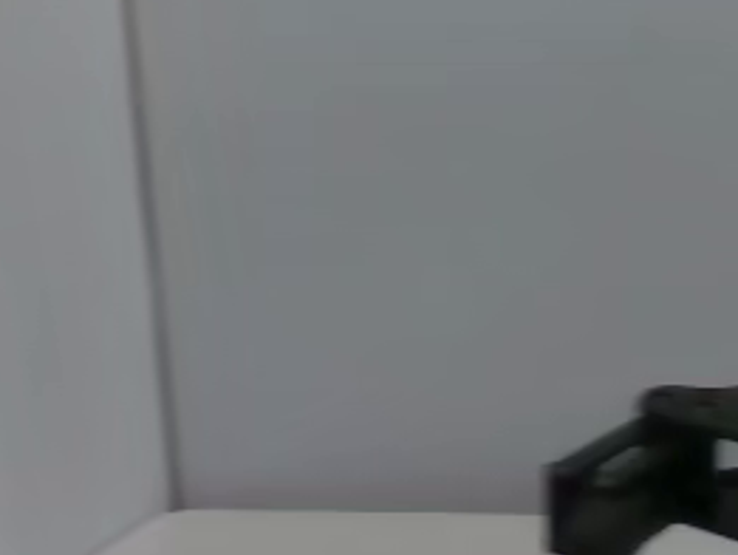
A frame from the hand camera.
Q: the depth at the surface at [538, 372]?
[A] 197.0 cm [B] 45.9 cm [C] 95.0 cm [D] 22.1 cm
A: [C] 95.0 cm
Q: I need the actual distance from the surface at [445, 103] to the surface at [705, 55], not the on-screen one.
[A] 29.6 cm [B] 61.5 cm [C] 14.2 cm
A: [C] 14.2 cm
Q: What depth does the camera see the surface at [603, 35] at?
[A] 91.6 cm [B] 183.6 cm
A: [A] 91.6 cm
